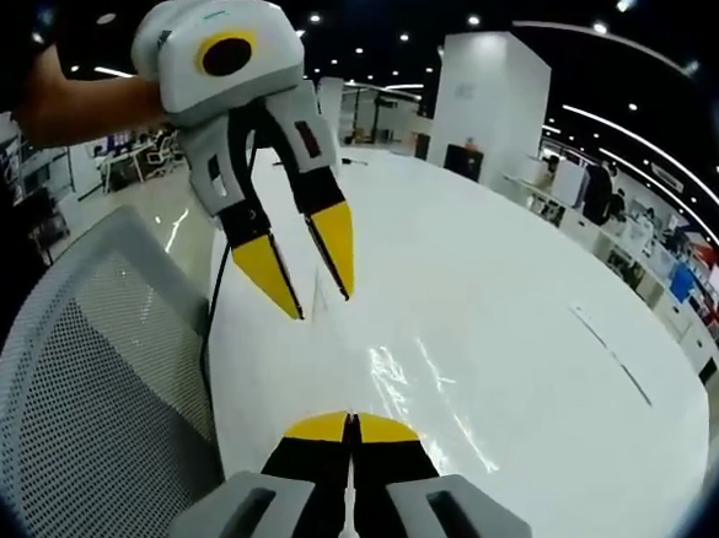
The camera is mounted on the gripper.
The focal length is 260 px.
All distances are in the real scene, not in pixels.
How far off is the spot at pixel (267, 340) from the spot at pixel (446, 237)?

approx 43.1 centimeters

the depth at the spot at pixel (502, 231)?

Roughly 66.3 centimeters from the viewpoint.

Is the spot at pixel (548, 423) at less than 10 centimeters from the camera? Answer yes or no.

No.

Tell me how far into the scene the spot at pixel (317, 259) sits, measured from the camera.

39.9 centimeters from the camera.

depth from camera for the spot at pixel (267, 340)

That's 25.5 centimeters.

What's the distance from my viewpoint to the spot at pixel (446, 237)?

I'd estimate 54.3 centimeters.

